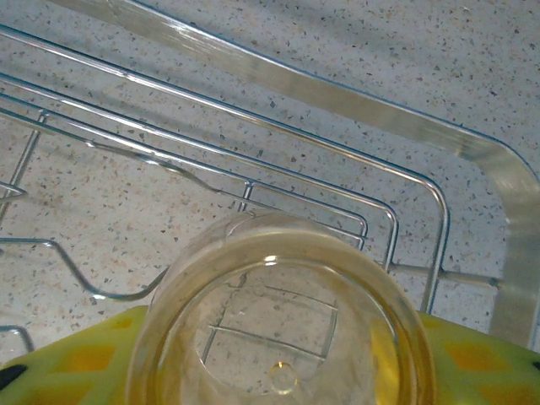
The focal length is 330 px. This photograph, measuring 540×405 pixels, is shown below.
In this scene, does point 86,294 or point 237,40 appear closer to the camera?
point 86,294

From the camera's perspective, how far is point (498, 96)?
0.214 m

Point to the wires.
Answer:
[441,245]

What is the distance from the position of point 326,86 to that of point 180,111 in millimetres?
90

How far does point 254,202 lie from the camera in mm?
192

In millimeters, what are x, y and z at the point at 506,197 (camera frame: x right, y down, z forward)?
(148, -5, 205)

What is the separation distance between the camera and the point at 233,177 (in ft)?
0.632

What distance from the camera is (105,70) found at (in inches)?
7.69

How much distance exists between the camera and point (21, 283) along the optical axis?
6.98 inches

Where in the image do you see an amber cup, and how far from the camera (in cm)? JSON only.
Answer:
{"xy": [278, 312], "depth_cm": 18.4}

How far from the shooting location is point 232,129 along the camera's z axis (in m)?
0.197

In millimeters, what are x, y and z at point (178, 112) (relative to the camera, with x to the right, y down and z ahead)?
(-55, -55, 196)

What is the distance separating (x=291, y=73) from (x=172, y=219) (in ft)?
0.375

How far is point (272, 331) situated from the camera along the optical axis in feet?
0.597

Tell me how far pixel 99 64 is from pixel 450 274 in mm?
245

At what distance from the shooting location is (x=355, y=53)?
0.688 ft

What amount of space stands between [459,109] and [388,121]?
49 mm

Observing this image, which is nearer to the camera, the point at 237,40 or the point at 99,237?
the point at 99,237
